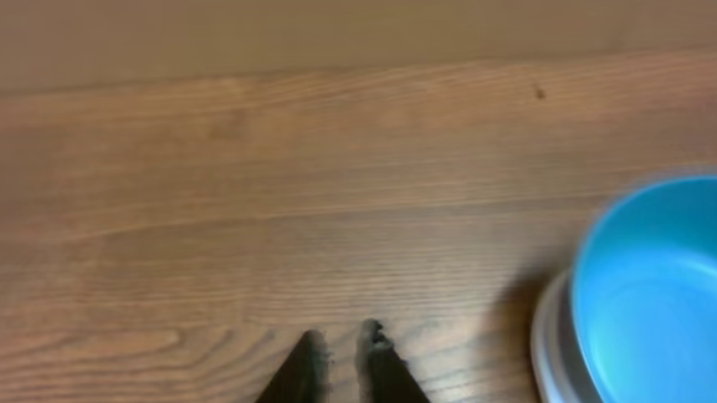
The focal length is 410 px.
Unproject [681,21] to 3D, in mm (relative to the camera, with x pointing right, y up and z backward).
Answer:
(301, 167, -383)

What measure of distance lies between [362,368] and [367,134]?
19.7 cm

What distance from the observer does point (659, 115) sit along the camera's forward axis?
363 mm

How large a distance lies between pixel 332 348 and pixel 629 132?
312 mm

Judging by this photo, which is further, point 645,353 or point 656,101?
point 656,101

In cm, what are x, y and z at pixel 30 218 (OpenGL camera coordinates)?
(-28.3, -1.4, -33.8)

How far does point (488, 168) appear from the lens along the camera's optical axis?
0.343 metres

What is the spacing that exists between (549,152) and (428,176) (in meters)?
0.108

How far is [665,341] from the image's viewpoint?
0.234 metres

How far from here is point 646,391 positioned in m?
0.223

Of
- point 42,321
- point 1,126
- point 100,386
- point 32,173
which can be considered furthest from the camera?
point 1,126

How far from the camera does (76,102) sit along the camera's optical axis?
401mm

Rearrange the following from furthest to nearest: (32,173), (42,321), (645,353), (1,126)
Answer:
(1,126) > (32,173) > (42,321) > (645,353)

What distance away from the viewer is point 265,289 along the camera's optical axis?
30.0 cm

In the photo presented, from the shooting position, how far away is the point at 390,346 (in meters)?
0.277

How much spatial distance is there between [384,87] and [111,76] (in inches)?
10.64

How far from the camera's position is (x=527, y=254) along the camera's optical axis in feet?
1.003

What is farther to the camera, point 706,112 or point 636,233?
point 706,112

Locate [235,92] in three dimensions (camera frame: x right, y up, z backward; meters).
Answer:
(-0.122, 0.107, -0.397)

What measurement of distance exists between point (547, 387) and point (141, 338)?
27.5 cm

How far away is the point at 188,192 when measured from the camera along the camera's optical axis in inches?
13.56

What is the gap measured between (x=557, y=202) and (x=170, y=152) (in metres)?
0.337

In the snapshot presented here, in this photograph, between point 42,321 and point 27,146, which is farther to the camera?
point 27,146
